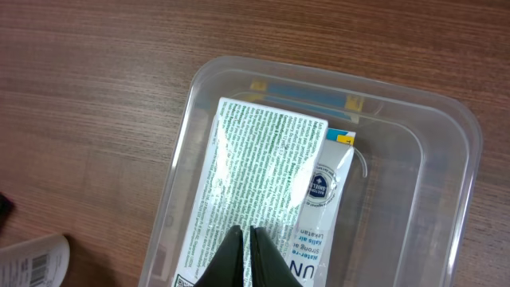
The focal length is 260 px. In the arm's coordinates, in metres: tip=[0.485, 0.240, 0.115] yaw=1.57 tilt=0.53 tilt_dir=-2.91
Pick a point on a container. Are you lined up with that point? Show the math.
Container: at (402, 212)
Going straight down, the gripper lands at: (273, 197)
Gap right in the image: about 0.102 m
Gap up in the image: about -0.009 m
Image right, in the arm's axes = (cos(yaw), sin(yaw)) = (cos(1.57), sin(1.57)) = (0.001, 1.000)
Image up, in the arm's axes = (-sin(yaw), cos(yaw)) = (-1.000, 0.001)
Move = gap right * image right + gap up * image up = 0.102 * (0.001, 1.000) + (-0.009) * (-1.000, 0.001) = (0.009, 0.102) m
Goal = tip + move = (0.485, 0.240) + (0.009, 0.102) = (0.494, 0.342) m
Distance to move = sqrt(0.009^2 + 0.102^2) = 0.102 m
Lined up (within 0.02 m)? 0.102 >= 0.02, so no
